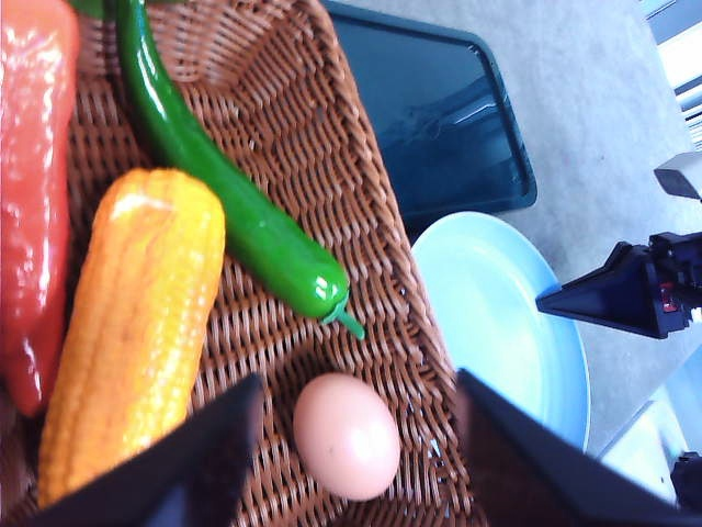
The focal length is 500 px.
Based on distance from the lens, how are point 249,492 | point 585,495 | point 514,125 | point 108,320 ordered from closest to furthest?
point 585,495 → point 108,320 → point 249,492 → point 514,125

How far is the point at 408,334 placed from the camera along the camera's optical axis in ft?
0.796

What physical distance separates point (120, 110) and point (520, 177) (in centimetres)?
33.4

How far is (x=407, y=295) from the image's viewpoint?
0.793 feet

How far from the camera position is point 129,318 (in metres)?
0.167

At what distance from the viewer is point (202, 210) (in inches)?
7.39

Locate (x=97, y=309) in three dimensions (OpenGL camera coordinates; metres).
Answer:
(-0.089, -0.015, -0.167)

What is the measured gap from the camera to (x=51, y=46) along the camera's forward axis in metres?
0.161

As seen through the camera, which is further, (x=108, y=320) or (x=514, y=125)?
(x=514, y=125)

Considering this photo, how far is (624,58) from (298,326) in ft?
2.319

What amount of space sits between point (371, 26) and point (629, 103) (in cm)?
47.9

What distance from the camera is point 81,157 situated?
0.211 metres

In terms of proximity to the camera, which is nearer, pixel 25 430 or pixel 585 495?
pixel 585 495

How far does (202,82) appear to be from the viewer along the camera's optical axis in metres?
0.262

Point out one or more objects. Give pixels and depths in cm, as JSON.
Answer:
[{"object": "egg", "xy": [346, 437], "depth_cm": 21.0}, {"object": "wicker basket", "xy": [330, 165], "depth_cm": 25.2}]

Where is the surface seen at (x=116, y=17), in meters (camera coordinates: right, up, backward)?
(-0.095, 0.094, -0.191)

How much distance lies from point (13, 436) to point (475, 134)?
36.9cm

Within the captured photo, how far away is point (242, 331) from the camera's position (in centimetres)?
23.7
